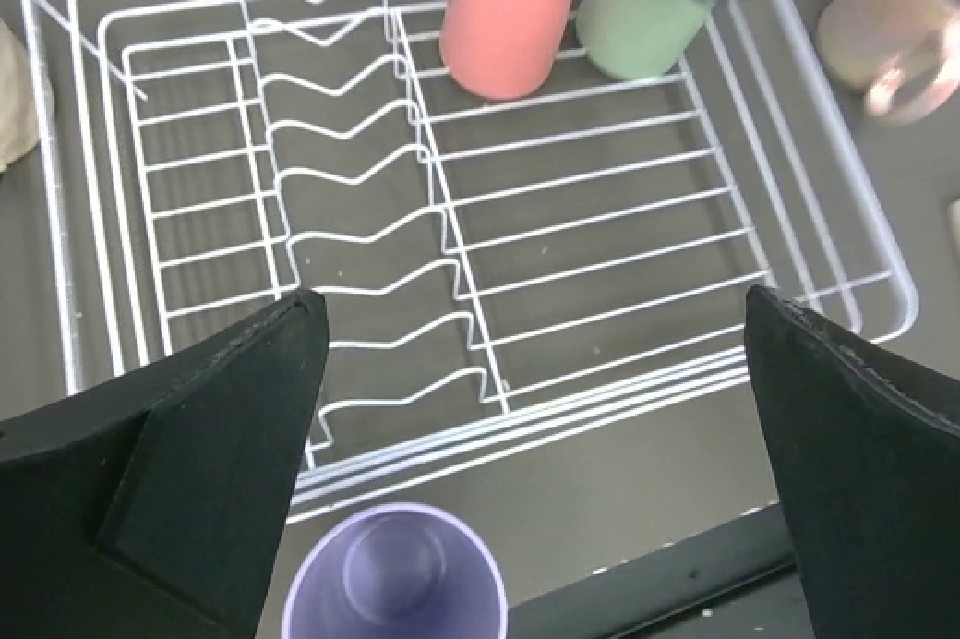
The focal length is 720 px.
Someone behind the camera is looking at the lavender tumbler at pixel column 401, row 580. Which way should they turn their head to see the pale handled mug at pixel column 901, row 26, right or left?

right

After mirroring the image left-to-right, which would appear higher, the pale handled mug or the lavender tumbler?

the pale handled mug

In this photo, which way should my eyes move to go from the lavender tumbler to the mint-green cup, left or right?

right

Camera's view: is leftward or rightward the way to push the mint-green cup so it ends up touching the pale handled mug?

rightward

